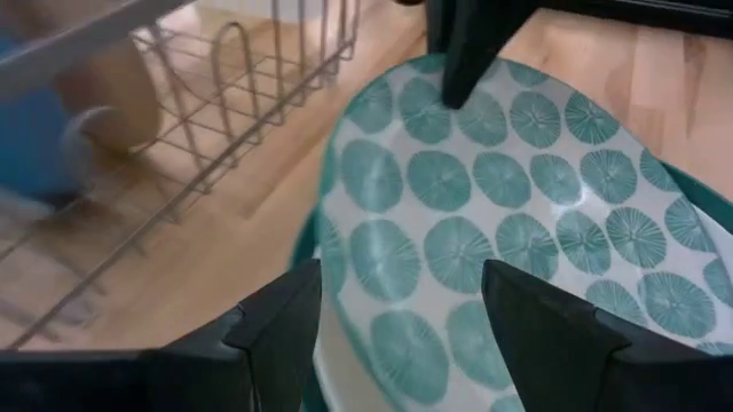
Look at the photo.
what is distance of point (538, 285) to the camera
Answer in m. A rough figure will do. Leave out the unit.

0.09

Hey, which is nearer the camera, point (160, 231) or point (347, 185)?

point (347, 185)

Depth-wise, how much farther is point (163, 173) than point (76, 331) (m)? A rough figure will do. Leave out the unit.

0.08

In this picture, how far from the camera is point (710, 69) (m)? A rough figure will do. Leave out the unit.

0.36

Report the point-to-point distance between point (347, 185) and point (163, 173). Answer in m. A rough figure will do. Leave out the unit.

0.19

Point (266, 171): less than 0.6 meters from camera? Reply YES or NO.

YES

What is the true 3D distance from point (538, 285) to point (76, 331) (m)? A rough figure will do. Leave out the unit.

0.23

